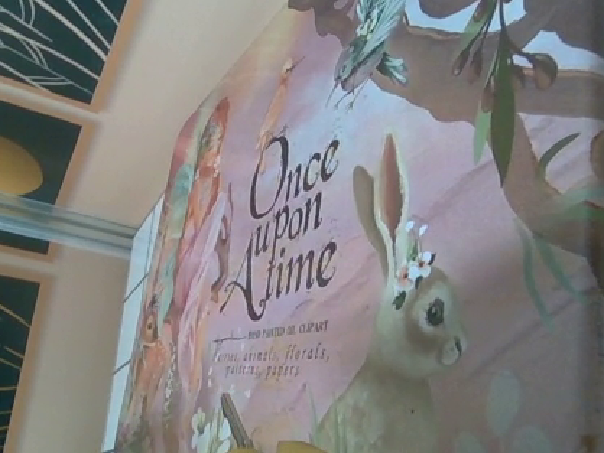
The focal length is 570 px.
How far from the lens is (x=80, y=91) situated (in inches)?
23.39

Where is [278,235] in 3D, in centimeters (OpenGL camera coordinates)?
(-0.7, -0.3, -16.2)

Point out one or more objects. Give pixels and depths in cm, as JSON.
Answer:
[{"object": "thin metal key", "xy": [234, 429], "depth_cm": 15.5}]

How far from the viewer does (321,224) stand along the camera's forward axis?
141 mm

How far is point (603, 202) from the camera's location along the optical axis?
0.078 metres

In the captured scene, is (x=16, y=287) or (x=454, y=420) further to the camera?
(x=16, y=287)

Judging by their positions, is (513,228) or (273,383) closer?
(513,228)

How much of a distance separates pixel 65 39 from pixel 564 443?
563mm

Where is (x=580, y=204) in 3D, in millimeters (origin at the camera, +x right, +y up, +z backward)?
(37, 3, -79)

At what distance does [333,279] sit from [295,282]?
0.018 metres

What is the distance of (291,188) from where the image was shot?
162 mm

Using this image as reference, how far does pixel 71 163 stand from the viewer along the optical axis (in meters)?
0.710

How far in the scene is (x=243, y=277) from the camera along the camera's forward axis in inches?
6.92

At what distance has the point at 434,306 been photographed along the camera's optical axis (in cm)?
9.8

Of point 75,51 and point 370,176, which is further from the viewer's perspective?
point 75,51

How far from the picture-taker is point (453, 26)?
0.115 m

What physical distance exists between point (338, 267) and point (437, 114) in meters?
0.039

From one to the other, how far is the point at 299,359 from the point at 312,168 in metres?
0.051
